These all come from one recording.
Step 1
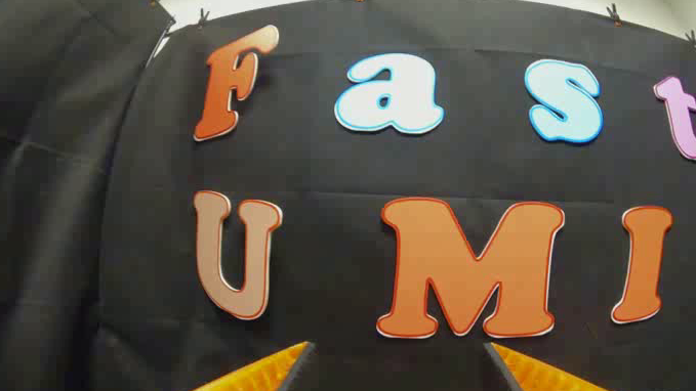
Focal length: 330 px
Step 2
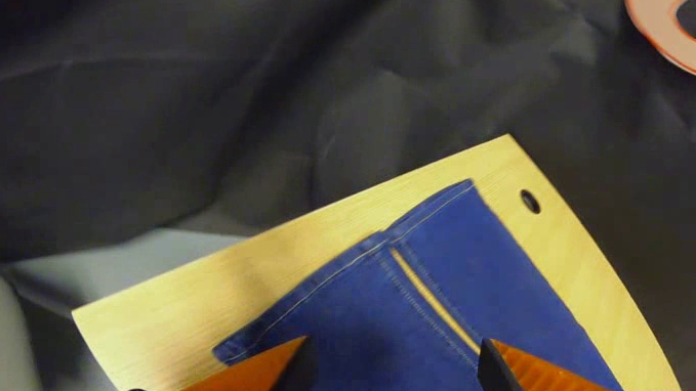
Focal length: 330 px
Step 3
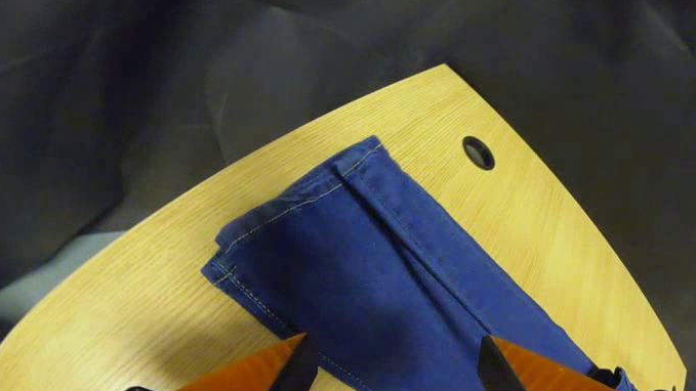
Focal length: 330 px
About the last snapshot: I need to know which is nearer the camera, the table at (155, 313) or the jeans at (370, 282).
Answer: the table
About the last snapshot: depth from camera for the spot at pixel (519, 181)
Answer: 40.2 cm
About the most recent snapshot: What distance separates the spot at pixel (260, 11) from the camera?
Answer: 45.7 cm
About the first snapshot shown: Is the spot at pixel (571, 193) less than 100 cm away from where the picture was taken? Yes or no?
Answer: yes
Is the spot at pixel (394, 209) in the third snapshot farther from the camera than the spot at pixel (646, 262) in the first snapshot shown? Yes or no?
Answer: no
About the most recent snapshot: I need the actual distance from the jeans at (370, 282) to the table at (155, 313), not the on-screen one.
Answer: 14.8 cm
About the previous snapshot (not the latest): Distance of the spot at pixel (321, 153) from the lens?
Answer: 84.3 cm
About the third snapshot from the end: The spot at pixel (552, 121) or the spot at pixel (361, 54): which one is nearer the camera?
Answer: the spot at pixel (552, 121)
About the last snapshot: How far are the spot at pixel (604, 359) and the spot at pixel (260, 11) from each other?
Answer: 82.1 cm
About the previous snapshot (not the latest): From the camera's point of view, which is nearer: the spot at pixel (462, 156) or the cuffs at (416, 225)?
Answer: the cuffs at (416, 225)
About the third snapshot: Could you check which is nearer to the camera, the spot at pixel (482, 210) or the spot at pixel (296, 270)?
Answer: the spot at pixel (296, 270)
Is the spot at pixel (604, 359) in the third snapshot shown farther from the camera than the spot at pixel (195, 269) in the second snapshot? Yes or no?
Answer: yes
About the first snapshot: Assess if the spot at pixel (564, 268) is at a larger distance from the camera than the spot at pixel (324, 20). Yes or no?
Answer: no
